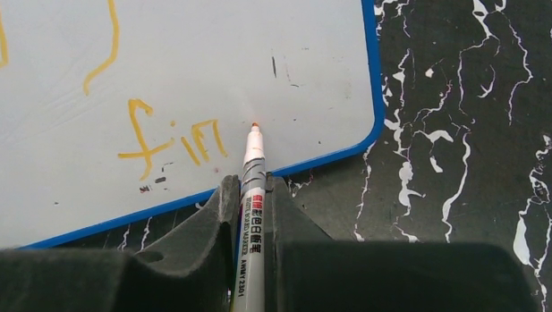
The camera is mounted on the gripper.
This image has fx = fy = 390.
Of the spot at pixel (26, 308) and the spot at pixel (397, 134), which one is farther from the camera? The spot at pixel (397, 134)
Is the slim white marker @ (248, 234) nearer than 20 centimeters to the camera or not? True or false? True
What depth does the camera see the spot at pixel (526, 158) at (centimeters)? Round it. 24 centimeters
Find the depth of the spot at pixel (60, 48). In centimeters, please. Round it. 17 centimeters
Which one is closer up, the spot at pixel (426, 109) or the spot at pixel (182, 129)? The spot at pixel (182, 129)
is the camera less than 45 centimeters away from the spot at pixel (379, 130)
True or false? True
